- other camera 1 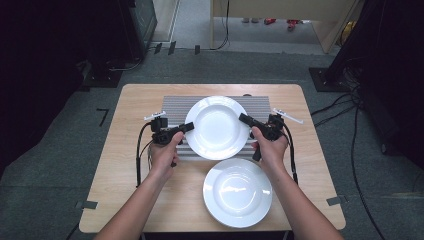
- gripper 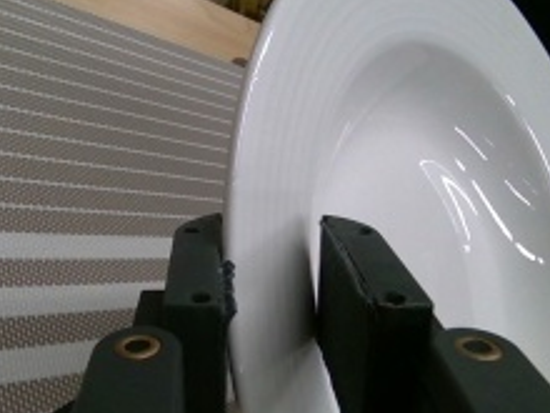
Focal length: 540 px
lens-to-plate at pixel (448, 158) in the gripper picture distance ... 19.7cm
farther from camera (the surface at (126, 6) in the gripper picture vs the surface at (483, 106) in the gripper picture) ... The surface at (126, 6) in the gripper picture
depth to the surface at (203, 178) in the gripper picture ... 30.0cm
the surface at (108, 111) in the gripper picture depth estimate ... 27.5cm
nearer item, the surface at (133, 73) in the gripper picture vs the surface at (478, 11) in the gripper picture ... The surface at (478, 11) in the gripper picture
